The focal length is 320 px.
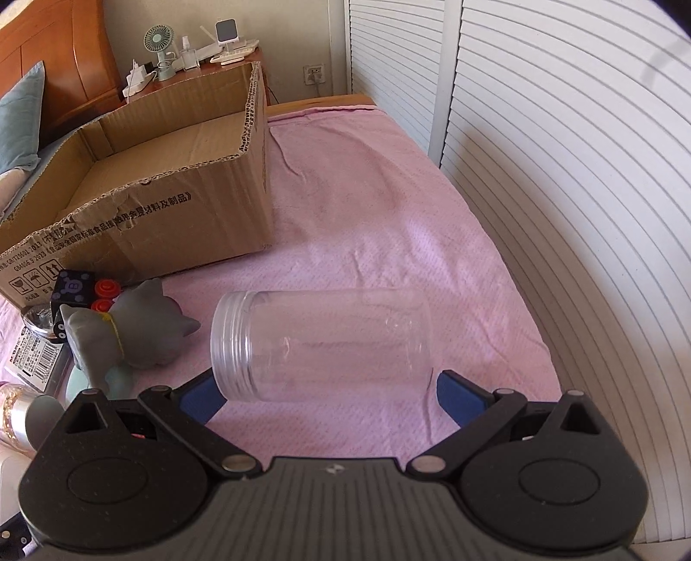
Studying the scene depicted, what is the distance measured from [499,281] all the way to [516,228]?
11.76 inches

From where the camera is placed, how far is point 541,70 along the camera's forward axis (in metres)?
0.251

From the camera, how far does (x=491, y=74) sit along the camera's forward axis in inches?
13.42

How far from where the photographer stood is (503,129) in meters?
0.370

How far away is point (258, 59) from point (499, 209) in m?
0.809

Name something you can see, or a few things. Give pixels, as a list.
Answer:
- clear empty jar (322, 343)

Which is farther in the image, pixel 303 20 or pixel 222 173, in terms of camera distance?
pixel 303 20

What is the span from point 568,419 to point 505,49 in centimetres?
45.4

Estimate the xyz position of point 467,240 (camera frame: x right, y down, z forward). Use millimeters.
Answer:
(92, -38, 208)

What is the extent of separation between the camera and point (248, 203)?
172mm

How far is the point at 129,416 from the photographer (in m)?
0.074

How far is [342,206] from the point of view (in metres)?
0.234

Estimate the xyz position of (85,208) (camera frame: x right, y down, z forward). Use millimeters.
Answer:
(-143, -50, 139)

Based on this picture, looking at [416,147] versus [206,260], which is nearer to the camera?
[206,260]

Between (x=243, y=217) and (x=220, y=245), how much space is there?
0.088 feet

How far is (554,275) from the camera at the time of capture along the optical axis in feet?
1.167

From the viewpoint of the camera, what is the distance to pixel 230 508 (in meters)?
0.043

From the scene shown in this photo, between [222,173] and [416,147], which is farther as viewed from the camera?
[416,147]
